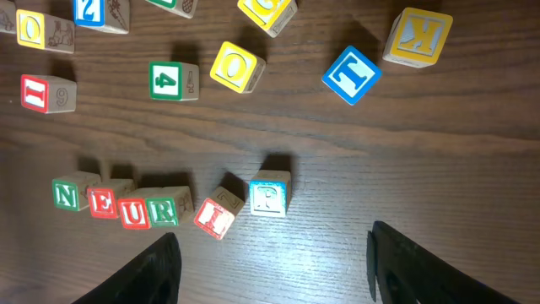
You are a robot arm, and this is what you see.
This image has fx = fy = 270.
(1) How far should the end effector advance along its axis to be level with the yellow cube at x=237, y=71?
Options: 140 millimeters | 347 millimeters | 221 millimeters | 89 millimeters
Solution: 140 millimeters
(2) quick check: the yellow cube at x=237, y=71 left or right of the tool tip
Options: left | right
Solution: left
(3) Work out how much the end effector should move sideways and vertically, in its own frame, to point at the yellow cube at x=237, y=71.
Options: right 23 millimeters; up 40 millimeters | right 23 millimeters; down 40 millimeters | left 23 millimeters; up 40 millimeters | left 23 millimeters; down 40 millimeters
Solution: left 23 millimeters; up 40 millimeters
